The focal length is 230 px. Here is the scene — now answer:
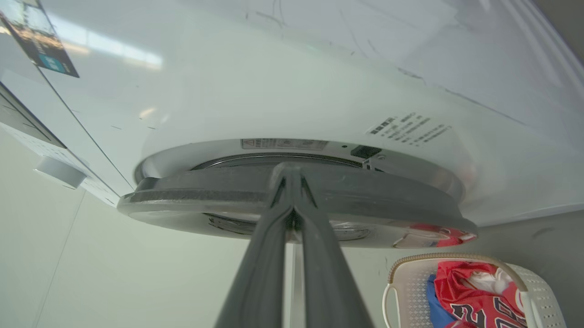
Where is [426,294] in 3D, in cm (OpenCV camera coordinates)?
(34.8, 33.7, 55.8)

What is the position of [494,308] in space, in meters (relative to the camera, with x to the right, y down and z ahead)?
(0.392, 0.280, 0.407)

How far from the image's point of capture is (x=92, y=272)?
2.691 ft

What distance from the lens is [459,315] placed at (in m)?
0.46

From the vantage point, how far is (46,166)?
0.906ft

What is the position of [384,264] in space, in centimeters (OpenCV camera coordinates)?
(32.9, 35.8, 77.6)

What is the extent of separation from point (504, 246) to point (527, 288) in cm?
12.8

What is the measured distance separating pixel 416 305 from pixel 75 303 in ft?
3.66

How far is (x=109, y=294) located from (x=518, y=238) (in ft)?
4.09

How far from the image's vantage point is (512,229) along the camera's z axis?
466 mm

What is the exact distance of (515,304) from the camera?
1.244 ft

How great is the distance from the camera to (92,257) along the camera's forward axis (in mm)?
844

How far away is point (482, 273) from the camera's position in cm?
45.3

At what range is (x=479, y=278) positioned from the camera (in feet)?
1.50

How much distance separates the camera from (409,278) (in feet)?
1.85

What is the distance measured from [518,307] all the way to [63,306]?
1298 mm
